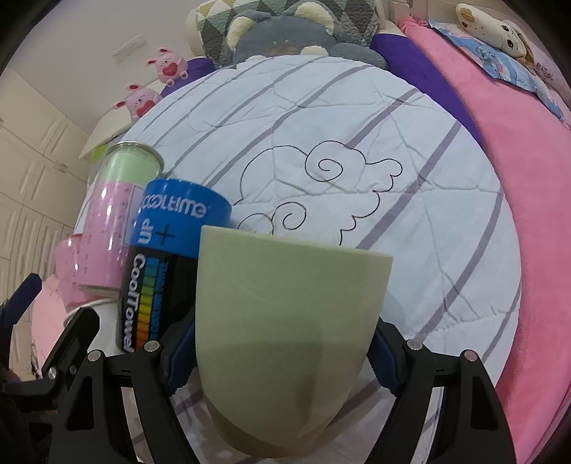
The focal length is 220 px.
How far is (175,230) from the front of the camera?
0.352ft

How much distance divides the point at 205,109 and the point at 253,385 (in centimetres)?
26.9

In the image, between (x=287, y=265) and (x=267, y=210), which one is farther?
(x=267, y=210)

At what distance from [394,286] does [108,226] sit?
200 mm

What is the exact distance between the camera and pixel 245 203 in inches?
6.38

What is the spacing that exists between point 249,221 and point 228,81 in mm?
211

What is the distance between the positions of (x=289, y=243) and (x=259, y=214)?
3.65 inches

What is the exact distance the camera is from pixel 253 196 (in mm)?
162

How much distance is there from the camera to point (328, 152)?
15.7 cm

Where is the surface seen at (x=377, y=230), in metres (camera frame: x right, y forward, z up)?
(0.062, 0.132, 0.009)

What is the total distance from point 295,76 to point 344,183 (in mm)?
157

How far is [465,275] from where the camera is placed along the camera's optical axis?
107 mm

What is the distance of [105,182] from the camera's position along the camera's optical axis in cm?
13.4

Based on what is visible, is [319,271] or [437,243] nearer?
[319,271]

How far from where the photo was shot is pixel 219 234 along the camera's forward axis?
0.07m

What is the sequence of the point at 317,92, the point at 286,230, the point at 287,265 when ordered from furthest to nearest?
the point at 317,92, the point at 286,230, the point at 287,265

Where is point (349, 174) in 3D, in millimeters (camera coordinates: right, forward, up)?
(49, 147, 51)

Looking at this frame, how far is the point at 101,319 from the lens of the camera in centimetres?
10.8

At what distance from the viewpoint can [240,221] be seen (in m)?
0.16

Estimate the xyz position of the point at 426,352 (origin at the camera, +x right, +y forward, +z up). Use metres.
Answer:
(0.057, 0.065, -0.042)

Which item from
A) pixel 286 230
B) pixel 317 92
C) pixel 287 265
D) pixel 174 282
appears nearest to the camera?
pixel 287 265

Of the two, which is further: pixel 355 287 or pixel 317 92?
pixel 317 92

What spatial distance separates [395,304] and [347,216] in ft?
0.21
